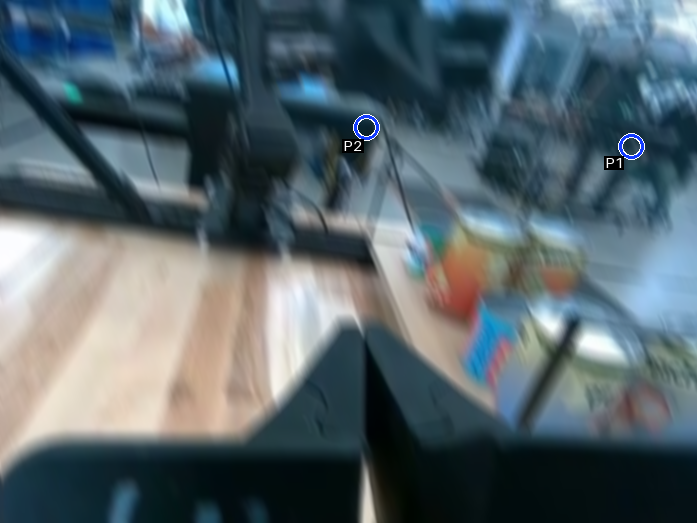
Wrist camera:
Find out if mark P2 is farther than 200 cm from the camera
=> no
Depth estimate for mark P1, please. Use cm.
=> 419.8
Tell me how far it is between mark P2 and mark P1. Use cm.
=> 396.1
